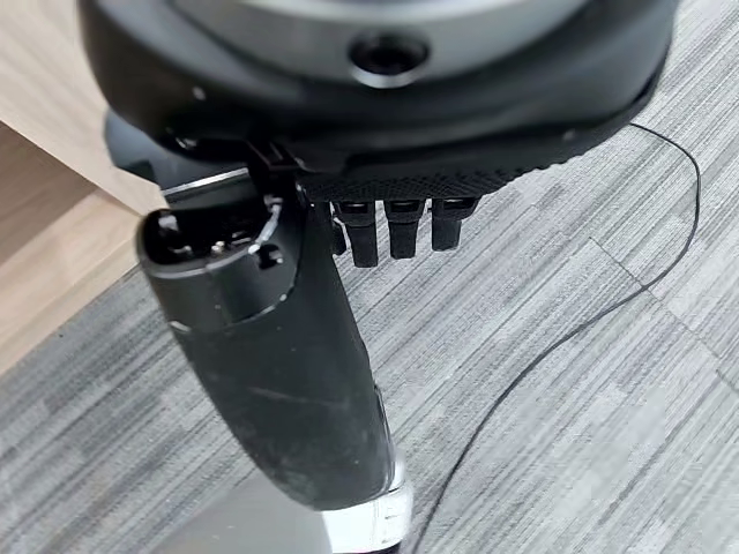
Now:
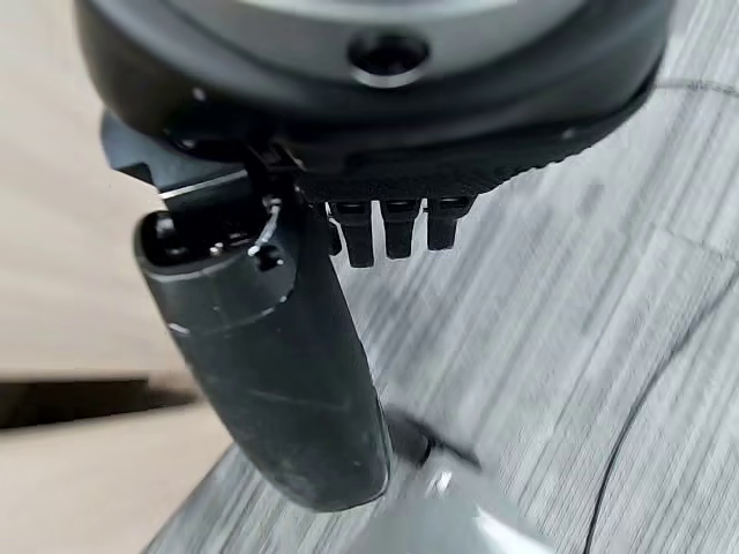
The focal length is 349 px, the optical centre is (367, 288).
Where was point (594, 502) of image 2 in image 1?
[465, 439]
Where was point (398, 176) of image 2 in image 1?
on the gripper
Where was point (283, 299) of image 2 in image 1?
on the gripper
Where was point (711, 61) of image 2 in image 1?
[684, 123]
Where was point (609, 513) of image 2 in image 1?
[474, 451]
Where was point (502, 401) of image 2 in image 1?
[420, 338]
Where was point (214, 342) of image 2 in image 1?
on the gripper
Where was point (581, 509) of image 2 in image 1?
[453, 442]
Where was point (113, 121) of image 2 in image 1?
on the gripper
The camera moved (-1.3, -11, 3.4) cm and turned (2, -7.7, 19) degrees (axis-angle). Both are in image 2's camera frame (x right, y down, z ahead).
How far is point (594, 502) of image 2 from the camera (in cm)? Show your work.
Match in image 1: (465, 439)
Lens distortion: small
With the camera's turn undone = (465, 439) rotated by (-2, 7.7, -19) degrees = (569, 411)
Parallax in y = 411 − 502 = -91 px
Pixels from centre = 411 − 288 = 123 px
Depth = (focal length × move down − pixels from centre × move ahead) ÷ parallax = (349 × (-11) − 123 × 3.4) ÷ (-91) = (-3839 − 418.2) ÷ (-91) = -4257.2 ÷ (-91) = 46.8 cm
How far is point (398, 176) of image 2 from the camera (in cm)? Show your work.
Match in image 1: it moves with the camera, so can't triangulate
Depth by eye ≈ 6.3 cm
